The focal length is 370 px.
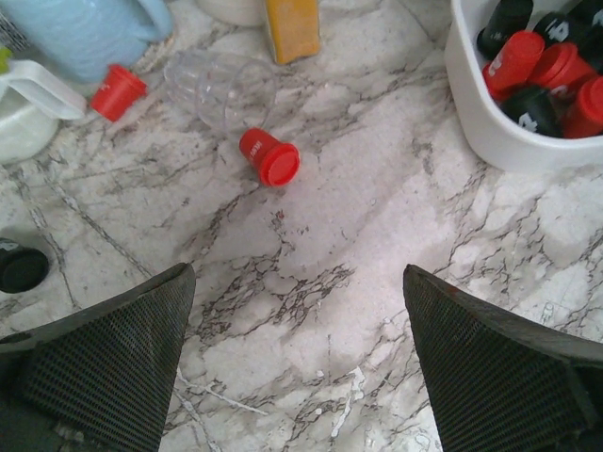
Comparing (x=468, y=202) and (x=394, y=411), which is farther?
(x=468, y=202)

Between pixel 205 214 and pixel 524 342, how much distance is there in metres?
0.254

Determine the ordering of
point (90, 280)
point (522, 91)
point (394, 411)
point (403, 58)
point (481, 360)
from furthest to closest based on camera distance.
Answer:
point (403, 58) > point (90, 280) > point (522, 91) > point (394, 411) > point (481, 360)

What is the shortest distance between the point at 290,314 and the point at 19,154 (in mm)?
271

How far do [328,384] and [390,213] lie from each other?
0.132m

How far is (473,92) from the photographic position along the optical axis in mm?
249

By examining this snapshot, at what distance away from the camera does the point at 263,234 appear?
285 millimetres

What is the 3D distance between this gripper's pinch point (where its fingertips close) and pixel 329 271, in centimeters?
12.7

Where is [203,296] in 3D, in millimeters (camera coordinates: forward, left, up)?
(275, 73, -51)

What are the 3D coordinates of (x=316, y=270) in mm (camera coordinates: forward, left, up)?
(274, -11, -32)

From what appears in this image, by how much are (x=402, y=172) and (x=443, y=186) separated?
33 mm

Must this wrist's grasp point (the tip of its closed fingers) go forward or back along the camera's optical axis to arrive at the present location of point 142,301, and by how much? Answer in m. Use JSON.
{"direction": "back", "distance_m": 0.046}

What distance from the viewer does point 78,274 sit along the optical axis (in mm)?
289

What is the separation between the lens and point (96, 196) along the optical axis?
1.009ft

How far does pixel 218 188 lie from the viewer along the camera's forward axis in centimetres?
30.0

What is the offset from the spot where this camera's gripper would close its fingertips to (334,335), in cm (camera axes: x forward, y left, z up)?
(11.0, -3.0, -5.8)

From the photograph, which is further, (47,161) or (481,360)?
(47,161)

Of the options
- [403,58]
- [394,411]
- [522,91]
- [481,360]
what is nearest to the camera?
[481,360]

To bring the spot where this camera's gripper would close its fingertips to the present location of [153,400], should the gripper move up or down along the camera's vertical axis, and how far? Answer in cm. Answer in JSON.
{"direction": "down", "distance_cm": 3.4}

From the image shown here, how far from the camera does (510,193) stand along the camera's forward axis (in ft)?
0.912

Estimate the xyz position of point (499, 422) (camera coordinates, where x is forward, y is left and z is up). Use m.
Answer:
(0.077, -0.042, -0.041)

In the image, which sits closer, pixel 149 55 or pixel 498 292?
pixel 498 292

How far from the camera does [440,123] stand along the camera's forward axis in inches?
11.79

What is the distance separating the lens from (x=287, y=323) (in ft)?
0.868

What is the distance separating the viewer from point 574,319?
0.818ft

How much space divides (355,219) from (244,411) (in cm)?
15.7

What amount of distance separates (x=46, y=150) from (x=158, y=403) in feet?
0.997
